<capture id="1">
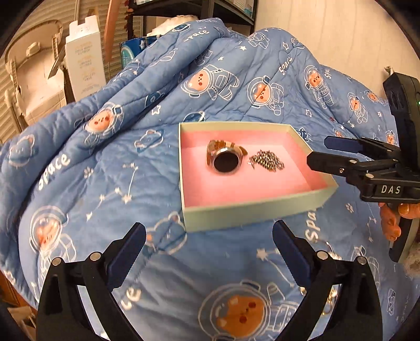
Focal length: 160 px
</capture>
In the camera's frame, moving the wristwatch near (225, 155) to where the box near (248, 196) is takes 0.03 m right, 0.05 m down and 0.00 m back.
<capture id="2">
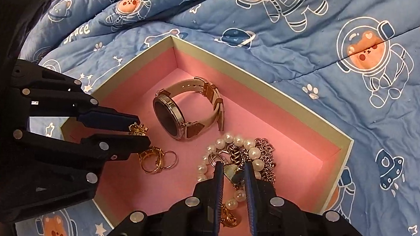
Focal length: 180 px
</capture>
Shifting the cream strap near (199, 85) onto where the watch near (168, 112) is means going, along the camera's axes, 0.02 m left, 0.03 m down and 0.04 m back.
